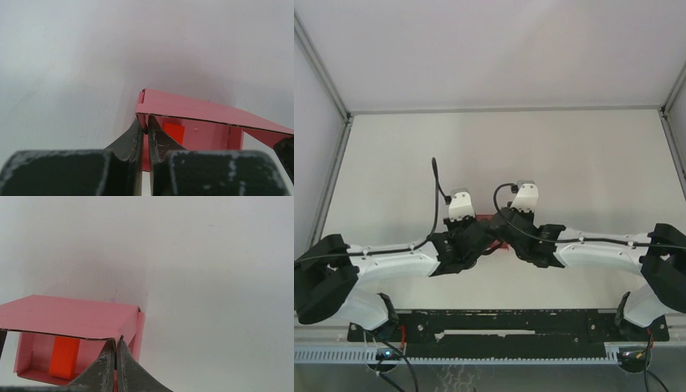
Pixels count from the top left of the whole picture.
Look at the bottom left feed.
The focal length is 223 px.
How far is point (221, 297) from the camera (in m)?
0.22
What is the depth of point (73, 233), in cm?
26.3
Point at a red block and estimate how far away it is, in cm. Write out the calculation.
Location: (65, 356)
Opposite edges: (52, 355), (77, 359)
Size in pixels = √((77 − 52)² + (359 − 355)²) = 25 px
True size ≈ 2.9 cm
Depth = focal length × true size ÷ size in pixels = 223 × 2.9 ÷ 25 = 25.9 cm
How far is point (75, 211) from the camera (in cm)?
26.6
